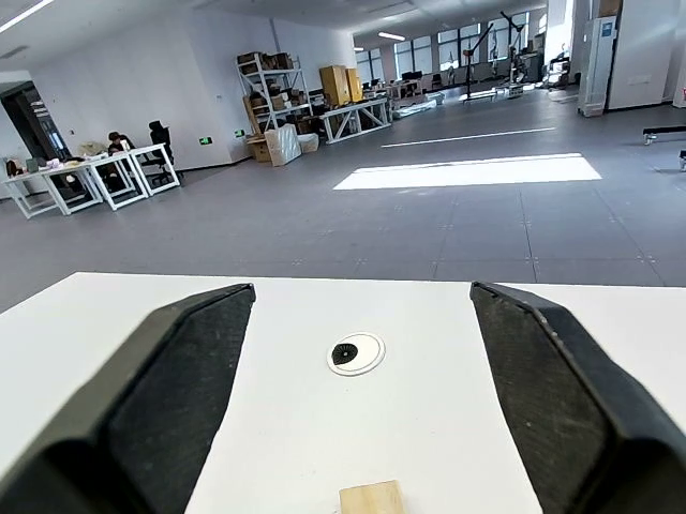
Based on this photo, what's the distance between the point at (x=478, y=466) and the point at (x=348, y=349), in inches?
Approximately 6.0 inches.
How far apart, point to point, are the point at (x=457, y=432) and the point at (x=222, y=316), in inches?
Approximately 8.4 inches.
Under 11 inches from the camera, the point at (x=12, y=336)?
No.
